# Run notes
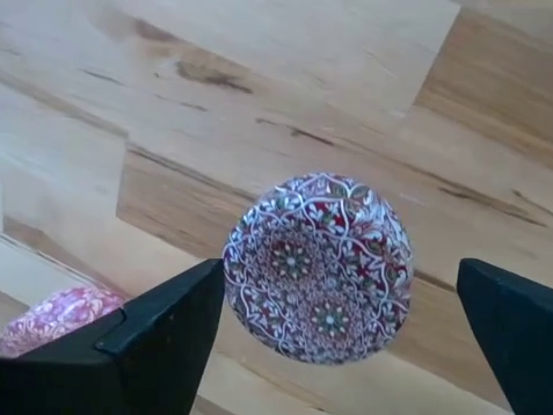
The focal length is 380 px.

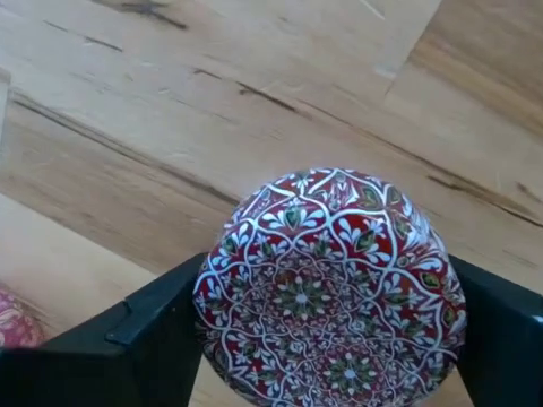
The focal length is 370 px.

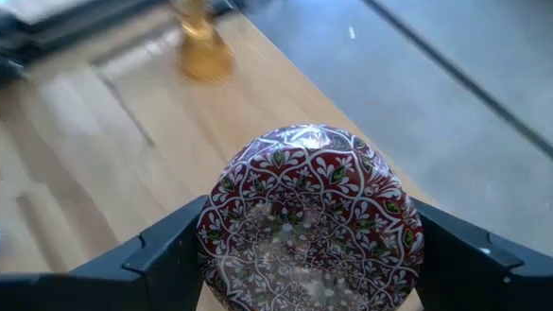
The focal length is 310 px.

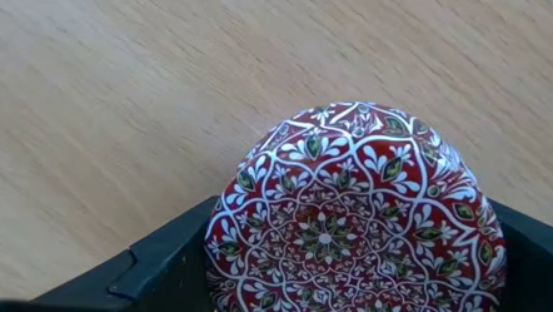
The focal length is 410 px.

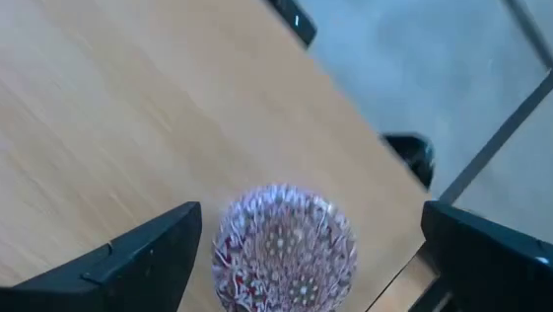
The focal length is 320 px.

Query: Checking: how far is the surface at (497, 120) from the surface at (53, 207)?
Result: roughly 134.6 cm
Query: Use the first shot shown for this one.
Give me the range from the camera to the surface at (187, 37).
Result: roughly 13.5 cm
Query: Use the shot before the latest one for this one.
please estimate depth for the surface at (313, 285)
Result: roughly 8.2 cm
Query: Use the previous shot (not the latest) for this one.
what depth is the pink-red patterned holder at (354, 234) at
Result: roughly 7.8 cm
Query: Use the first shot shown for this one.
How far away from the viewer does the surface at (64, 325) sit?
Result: roughly 16.4 cm
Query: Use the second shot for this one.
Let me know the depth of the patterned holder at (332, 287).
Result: roughly 7.7 cm
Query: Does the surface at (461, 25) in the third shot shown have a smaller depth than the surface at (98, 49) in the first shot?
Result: no
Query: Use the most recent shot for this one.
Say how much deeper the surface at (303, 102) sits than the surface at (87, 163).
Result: roughly 2.5 cm
